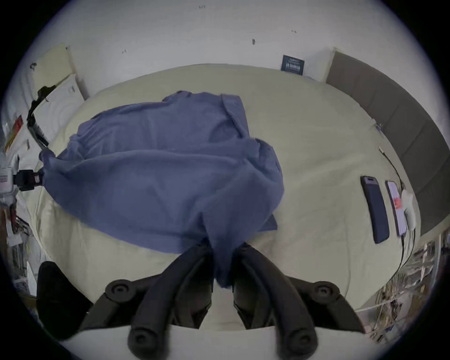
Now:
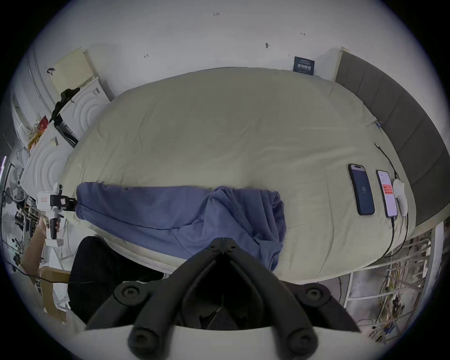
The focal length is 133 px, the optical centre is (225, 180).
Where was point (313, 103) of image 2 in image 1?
[309, 99]
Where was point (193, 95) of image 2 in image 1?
[162, 89]
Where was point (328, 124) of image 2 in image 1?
[331, 124]
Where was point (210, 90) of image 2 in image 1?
[183, 83]
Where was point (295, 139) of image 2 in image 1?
[295, 141]
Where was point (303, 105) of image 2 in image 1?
[298, 101]
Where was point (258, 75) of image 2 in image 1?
[243, 70]
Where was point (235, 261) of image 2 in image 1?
on the gripper
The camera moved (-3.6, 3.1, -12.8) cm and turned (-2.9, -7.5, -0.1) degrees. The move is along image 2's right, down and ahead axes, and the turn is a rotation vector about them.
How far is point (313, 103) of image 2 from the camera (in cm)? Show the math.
Same point in image 1: (309, 99)
Lens distortion: too large to triangulate
Depth by eye ≈ 41.8 cm
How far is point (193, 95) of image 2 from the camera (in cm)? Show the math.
Same point in image 1: (162, 89)
Lens distortion: too large to triangulate
Depth by eye ≈ 51.4 cm
